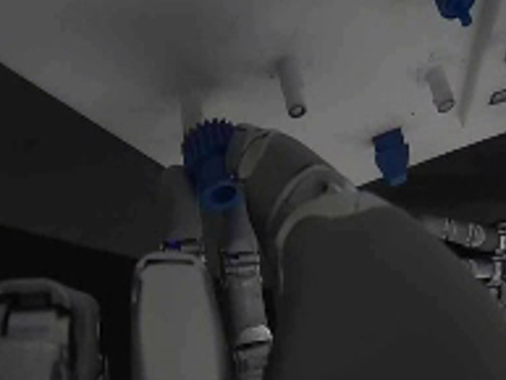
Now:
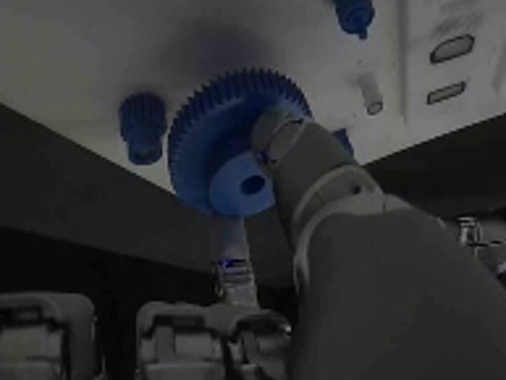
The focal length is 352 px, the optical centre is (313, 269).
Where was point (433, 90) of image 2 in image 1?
[499, 90]
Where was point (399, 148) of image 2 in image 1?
[450, 148]
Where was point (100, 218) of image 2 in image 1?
[124, 221]
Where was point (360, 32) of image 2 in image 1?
[462, 18]
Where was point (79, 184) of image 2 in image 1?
[105, 182]
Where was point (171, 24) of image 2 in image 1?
out of view
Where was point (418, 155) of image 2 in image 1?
[462, 158]
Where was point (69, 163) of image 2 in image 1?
[95, 157]
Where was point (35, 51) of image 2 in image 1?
[65, 10]
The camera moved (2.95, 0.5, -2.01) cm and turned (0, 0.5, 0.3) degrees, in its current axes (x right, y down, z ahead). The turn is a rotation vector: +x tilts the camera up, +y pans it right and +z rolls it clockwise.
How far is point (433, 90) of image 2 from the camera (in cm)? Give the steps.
In image 1: (499, 90)
Lens distortion: too large to triangulate
Depth: about 18.7 cm
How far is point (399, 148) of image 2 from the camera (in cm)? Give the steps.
In image 1: (450, 148)
Lens distortion: too large to triangulate
Depth: about 26.5 cm
